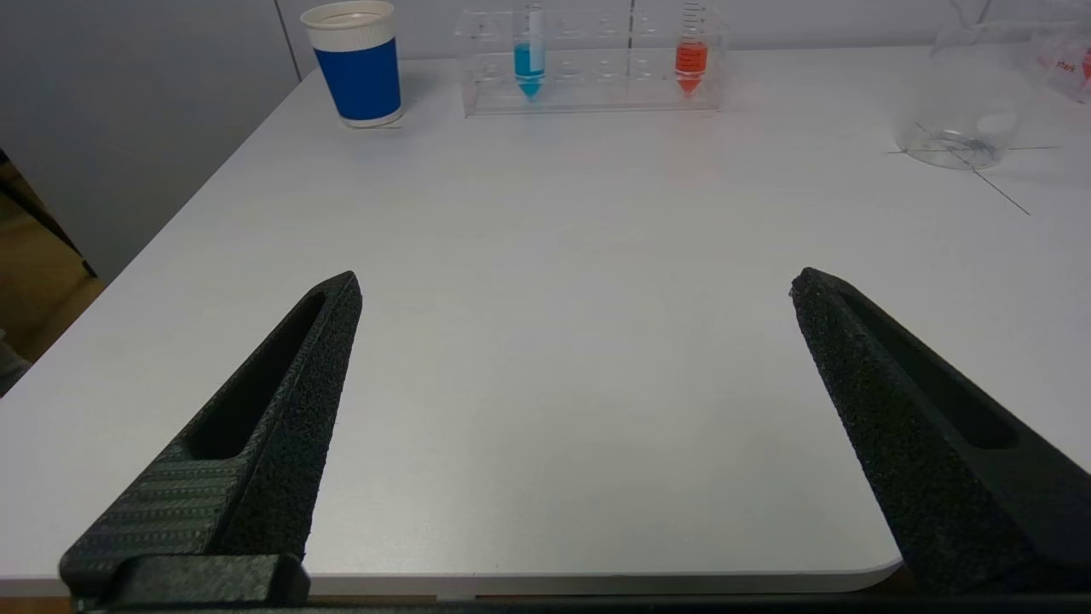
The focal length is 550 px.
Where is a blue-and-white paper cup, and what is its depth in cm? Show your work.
Location: (350, 26)
Edge pixels: (320, 67), (397, 60)
Apparent span = √((397 - 320)² + (67 - 60)²) = 77 px
True span ≈ 6.4 cm
Depth = focal length × true span / apparent span = 550 × 6.4 / 77 = 45.7 cm
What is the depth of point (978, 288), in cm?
31.6
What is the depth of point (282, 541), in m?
0.080
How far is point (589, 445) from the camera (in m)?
0.246
